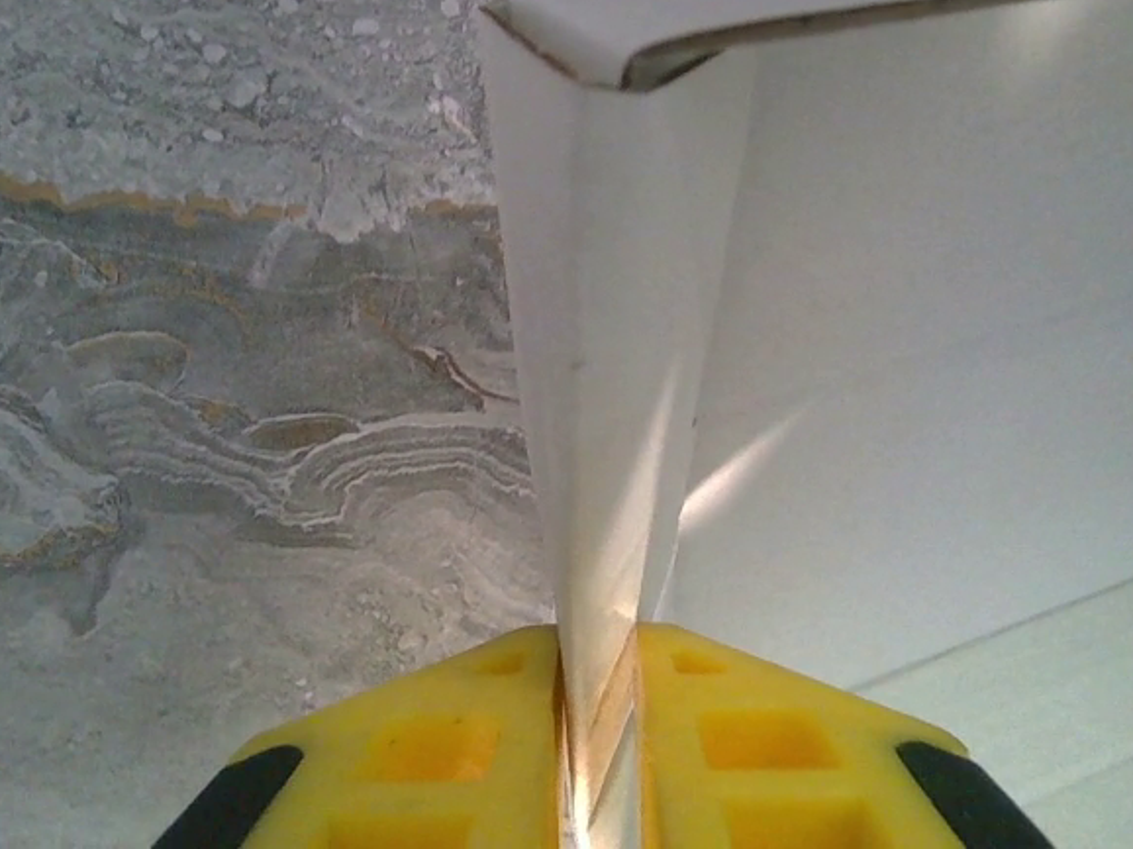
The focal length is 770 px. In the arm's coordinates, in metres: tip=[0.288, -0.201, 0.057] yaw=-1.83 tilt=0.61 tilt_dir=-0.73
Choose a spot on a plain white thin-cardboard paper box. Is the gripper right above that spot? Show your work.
Plain white thin-cardboard paper box: pixel (851, 226)
Where the gripper would land: (520, 601)
Offset right in the picture ≈ 0.068 m
Offset up in the picture ≈ 0.072 m
Picture right, in the arm's axes = (cos(yaw), sin(yaw)) = (cos(-1.83), sin(-1.83)) = (-0.256, -0.967)
Picture up, in the arm's axes = (-sin(yaw), cos(yaw)) = (0.967, -0.256)
Move = offset right × picture right + offset up × picture up = 0.068 × (-0.256, -0.967) + 0.072 × (0.967, -0.256) = (0.052, -0.084) m
New position = tip + move = (0.288, -0.201) + (0.052, -0.084) = (0.340, -0.285) m
Length of the move = √(0.052² + (-0.084)²) = 0.099 m
Lined up (within 0.02 m)? 0.099 ≥ 0.02, so no
